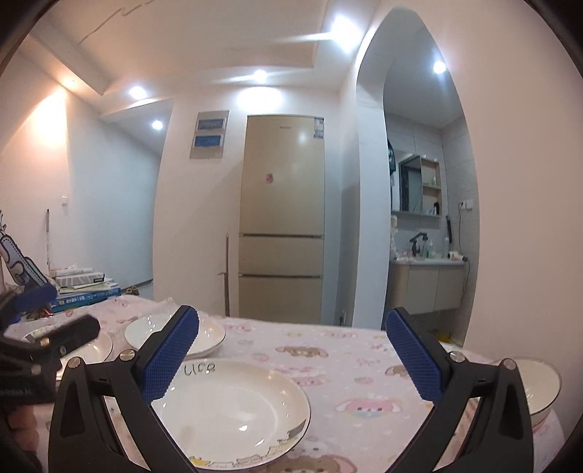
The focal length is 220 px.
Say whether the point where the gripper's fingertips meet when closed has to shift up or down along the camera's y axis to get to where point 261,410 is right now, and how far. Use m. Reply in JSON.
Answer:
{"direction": "down", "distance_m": 0.173}

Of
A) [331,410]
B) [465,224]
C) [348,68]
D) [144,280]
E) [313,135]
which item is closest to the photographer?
[331,410]

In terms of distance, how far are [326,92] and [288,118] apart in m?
0.911

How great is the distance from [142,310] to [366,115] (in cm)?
177.4

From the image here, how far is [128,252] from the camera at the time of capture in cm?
280.8

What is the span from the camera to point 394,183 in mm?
1896

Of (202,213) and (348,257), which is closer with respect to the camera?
(348,257)

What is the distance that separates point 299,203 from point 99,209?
2.654 m

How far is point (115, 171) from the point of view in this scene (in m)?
2.319

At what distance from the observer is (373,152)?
143.4cm

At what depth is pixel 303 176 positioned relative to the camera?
4.413ft

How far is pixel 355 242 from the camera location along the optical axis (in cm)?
150.8

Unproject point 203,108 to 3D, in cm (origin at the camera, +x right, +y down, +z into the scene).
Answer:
(-85.1, -131.4, 178.6)

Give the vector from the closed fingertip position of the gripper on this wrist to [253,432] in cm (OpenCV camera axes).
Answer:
(-4.2, 17.2, 4.9)

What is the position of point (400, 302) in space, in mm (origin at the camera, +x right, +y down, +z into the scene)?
(813, 440, 1465)

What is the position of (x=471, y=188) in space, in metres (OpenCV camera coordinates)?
(1.703, -0.516, 1.547)

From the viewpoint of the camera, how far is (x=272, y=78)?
169.1 centimetres

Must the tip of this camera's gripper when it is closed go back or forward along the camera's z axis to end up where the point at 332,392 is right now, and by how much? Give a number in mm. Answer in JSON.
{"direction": "forward", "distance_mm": 135}

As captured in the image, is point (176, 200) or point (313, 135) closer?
point (313, 135)

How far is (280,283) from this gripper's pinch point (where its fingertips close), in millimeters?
1231

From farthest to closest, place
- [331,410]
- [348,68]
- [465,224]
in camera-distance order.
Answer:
[465,224]
[348,68]
[331,410]

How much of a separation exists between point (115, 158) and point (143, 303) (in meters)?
2.997

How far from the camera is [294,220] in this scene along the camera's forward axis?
134.4 cm

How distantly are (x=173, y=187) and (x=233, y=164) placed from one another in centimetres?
59.6

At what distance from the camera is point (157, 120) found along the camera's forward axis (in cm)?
220.7

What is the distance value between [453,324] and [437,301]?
1.833ft

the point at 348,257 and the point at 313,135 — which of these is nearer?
the point at 313,135
